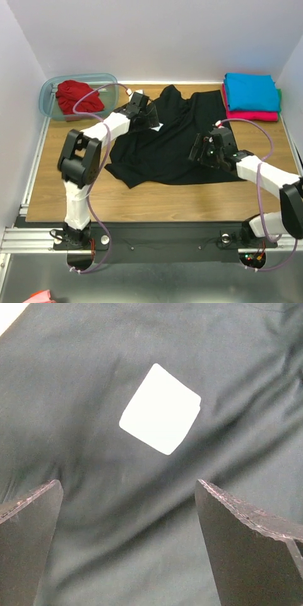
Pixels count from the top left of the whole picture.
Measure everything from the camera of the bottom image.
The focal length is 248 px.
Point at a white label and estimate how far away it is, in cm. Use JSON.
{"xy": [161, 416], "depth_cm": 20.0}
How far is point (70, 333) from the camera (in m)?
0.17
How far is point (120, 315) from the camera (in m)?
0.17
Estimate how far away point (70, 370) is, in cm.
17.3
